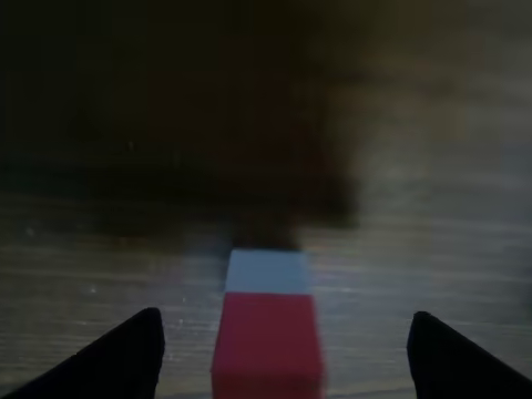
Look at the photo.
viewer distance to the red cube at (266, 344):
84 millimetres.
sideways move to the red cube at (266, 344):
Left: 3 millimetres.
